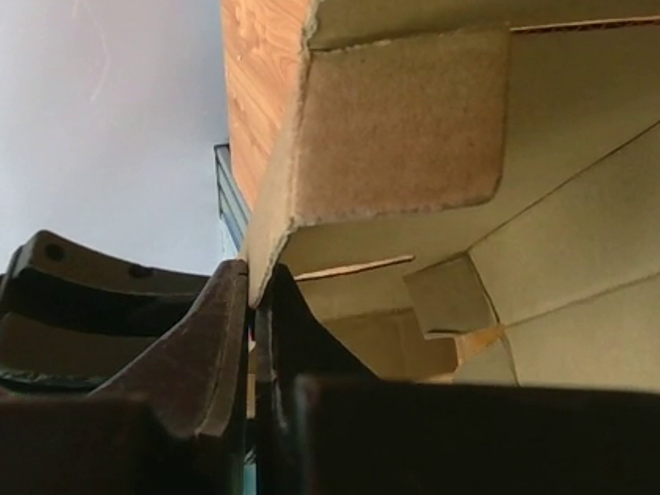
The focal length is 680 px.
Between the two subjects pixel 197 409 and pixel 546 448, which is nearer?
pixel 546 448

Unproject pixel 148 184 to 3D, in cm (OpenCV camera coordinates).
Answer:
(-18.7, -6.5, 67.3)

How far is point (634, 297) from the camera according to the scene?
174 millimetres

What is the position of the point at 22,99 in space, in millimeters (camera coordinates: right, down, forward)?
(-282, -135, 582)

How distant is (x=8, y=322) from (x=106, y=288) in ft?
0.119

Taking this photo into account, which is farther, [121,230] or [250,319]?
[121,230]

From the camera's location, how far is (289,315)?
11.0cm

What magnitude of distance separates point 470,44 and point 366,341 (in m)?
0.168

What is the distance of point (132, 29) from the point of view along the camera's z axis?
581mm

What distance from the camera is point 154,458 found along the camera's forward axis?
39 millimetres

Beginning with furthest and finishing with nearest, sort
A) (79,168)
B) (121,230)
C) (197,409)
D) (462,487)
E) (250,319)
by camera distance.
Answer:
(121,230) > (79,168) > (250,319) > (197,409) > (462,487)

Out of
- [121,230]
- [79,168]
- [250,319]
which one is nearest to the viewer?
[250,319]

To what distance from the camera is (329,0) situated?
72 mm

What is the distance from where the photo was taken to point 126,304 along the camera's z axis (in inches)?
9.48

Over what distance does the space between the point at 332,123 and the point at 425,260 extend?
0.154 meters

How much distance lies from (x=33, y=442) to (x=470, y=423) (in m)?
0.021

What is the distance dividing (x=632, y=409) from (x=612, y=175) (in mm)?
145

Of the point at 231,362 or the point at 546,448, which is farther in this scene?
the point at 231,362

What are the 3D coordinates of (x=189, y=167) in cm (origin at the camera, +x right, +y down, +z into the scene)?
(-14.5, -8.3, 67.9)

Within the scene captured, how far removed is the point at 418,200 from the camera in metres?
0.083

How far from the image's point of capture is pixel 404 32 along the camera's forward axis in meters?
0.079

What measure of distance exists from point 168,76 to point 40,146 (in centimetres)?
14.1

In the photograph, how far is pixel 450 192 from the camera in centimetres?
8.3
